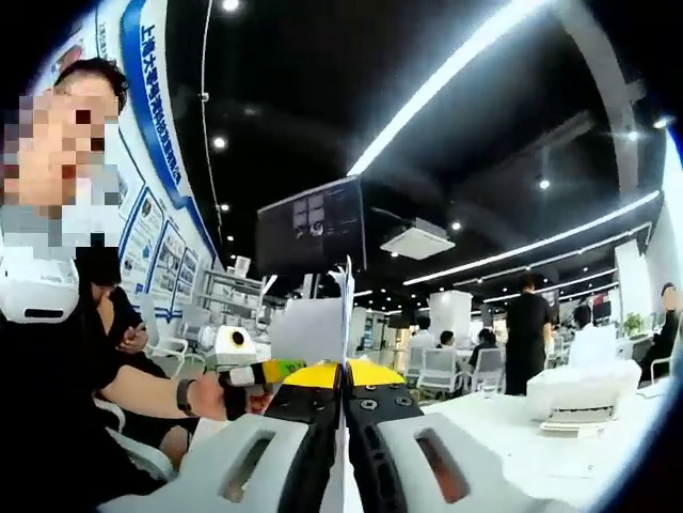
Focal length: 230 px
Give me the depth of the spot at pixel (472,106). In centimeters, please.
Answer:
Roughly 151.0 cm.
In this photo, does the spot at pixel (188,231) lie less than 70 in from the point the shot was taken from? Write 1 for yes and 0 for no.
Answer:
0
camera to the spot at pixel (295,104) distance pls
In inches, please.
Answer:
Roughly 72.1 in.
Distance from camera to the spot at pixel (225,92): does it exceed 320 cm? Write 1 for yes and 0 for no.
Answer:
0
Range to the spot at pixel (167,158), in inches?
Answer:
Roughly 63.5 in.
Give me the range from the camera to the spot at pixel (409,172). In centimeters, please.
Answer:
Roughly 255.0 cm.
